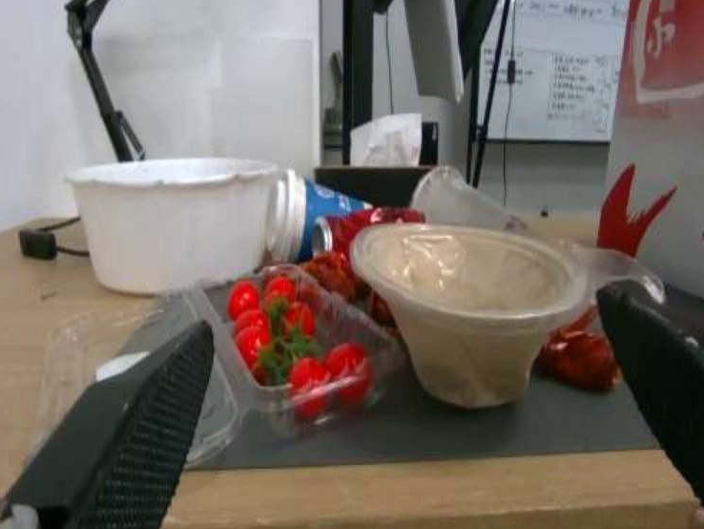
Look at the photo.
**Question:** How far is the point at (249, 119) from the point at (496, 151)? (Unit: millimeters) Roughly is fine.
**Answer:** Around 2411 mm, point to point.

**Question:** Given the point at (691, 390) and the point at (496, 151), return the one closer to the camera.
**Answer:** The point at (691, 390) is closer.

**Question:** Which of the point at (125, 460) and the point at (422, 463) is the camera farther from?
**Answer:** I think the point at (422, 463).

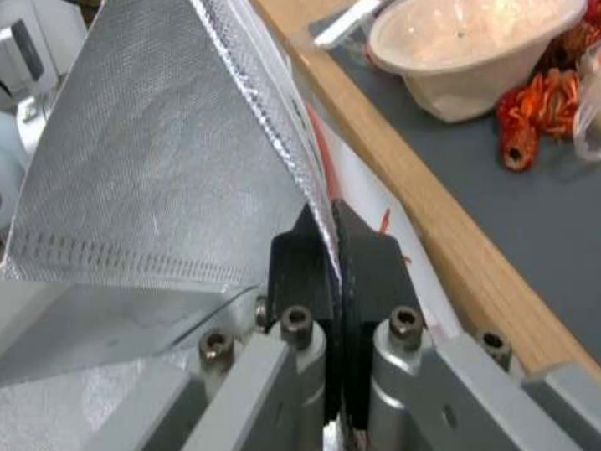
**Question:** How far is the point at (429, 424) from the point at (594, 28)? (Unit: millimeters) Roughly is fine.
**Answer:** Around 463 mm, point to point.

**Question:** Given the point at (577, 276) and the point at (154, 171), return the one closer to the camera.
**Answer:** The point at (154, 171) is closer.

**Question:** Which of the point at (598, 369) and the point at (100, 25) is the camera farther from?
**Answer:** I think the point at (598, 369).

